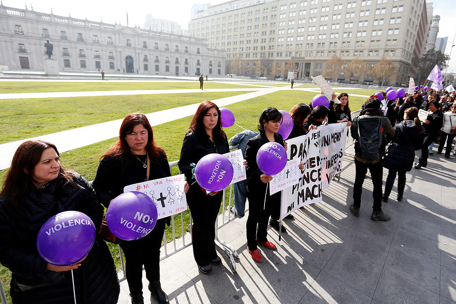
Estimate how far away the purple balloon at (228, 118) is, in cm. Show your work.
Opposite edges: (226, 108), (226, 127)
True size: about 33.9 cm
Apparent size = 127 - 108 = 19 px
Focal length: about 240 px
Depth = focal length * true size / apparent size = 240 * 33.9 / 19 = 428.2 cm
